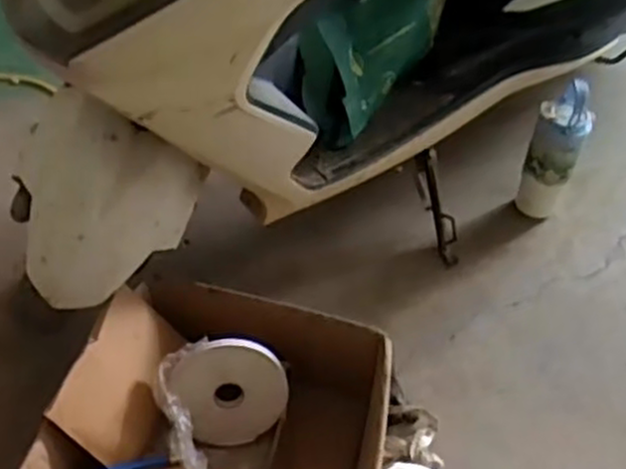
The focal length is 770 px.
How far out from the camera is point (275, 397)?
1049 mm

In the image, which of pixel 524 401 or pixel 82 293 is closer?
pixel 82 293

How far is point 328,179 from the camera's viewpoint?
3.820 feet

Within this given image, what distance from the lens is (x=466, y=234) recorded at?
141.0 cm

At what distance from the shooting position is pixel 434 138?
4.388 feet

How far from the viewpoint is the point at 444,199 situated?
1412mm

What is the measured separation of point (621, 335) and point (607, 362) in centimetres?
7.0

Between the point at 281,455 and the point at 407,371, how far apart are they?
0.25 metres

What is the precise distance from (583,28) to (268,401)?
0.90 m

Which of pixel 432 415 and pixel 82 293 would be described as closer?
pixel 82 293

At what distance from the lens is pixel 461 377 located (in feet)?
3.97

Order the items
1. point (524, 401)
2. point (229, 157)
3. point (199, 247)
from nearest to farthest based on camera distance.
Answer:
point (229, 157) < point (524, 401) < point (199, 247)

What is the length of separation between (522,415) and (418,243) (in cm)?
36.6

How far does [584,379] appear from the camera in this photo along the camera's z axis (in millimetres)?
1221

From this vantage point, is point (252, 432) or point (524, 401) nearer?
point (252, 432)

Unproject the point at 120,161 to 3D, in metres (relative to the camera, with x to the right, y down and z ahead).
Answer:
(-0.243, -0.092, 0.967)

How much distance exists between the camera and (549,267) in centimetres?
139.8

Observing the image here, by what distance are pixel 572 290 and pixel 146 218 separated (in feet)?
2.54

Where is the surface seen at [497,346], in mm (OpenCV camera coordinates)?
(299, 181, 1256)

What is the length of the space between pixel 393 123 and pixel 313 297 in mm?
330

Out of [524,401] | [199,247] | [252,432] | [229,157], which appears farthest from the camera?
[199,247]

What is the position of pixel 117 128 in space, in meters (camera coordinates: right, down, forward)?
(-0.247, -0.134, 0.968)

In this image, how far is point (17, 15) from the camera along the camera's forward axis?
2.811ft
